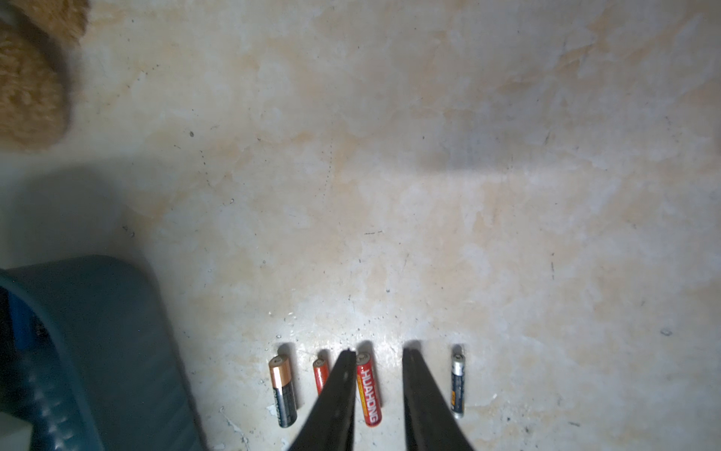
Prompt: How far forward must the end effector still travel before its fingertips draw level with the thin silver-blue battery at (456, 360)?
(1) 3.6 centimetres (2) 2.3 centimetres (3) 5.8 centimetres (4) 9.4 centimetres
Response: (3)

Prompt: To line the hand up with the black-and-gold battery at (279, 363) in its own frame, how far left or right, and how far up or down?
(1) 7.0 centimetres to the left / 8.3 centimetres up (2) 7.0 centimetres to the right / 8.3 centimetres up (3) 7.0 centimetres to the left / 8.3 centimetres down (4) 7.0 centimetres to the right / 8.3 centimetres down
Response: (3)

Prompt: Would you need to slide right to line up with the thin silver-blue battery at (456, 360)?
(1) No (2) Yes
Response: (2)

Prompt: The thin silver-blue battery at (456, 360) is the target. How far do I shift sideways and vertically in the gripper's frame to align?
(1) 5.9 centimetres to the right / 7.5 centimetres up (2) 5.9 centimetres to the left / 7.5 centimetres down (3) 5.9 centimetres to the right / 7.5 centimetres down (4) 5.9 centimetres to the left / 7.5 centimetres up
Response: (3)

